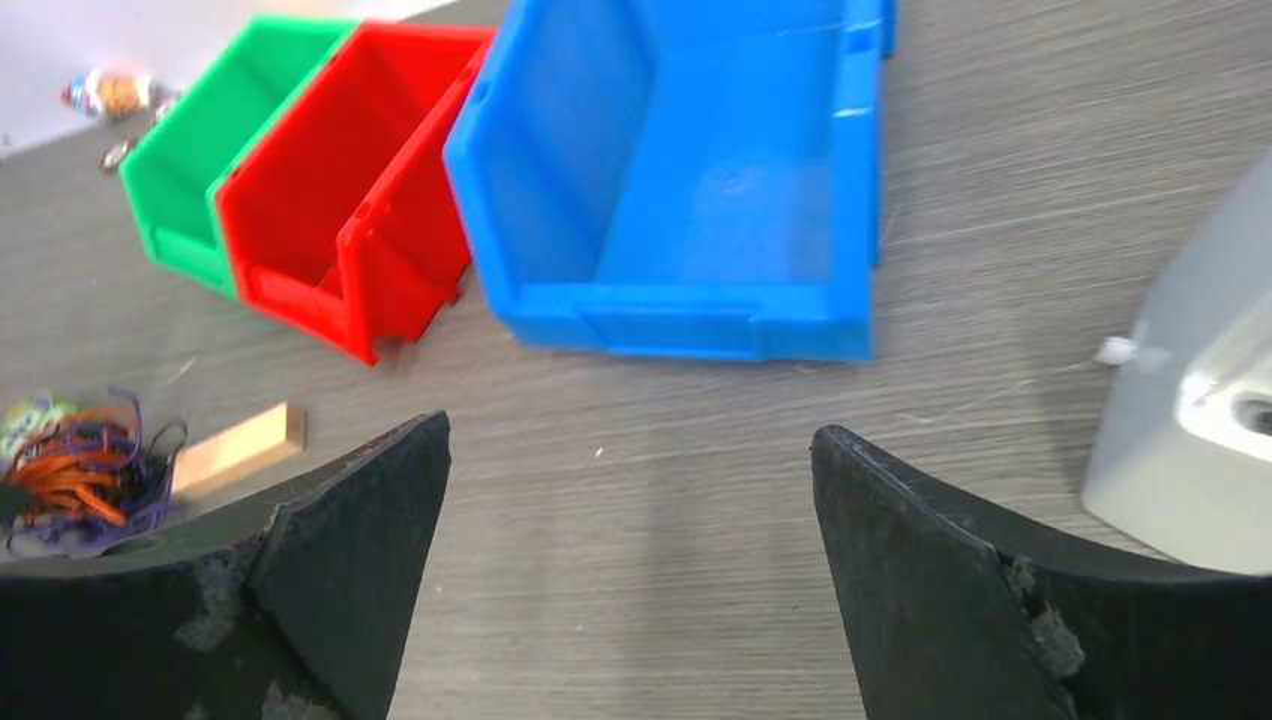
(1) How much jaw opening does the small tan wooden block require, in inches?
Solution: 1.1
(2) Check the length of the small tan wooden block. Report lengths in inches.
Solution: 3.2
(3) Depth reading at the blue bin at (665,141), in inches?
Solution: 14.3
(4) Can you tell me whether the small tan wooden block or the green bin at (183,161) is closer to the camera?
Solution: small tan wooden block
